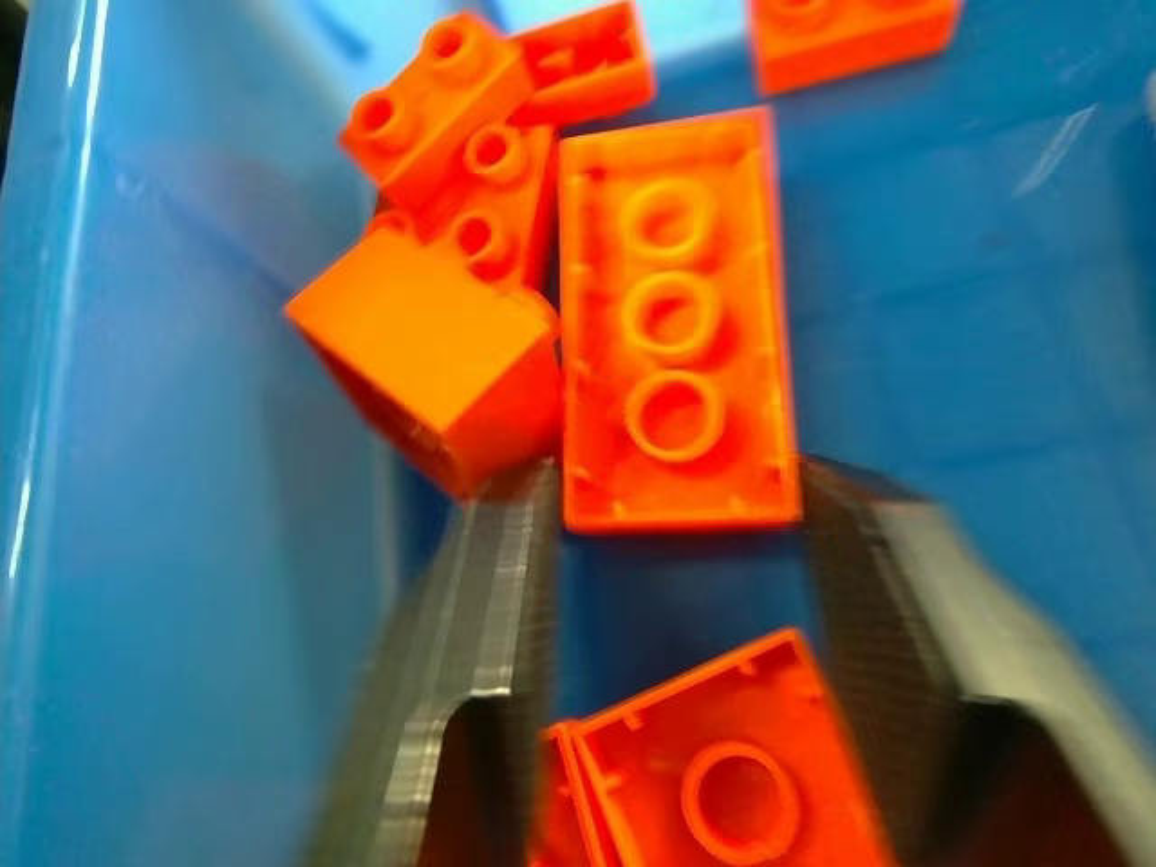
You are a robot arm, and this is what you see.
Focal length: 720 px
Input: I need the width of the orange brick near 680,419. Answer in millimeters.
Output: 32
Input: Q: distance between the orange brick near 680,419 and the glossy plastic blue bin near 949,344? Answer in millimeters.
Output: 46
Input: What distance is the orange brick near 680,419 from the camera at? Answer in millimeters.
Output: 102
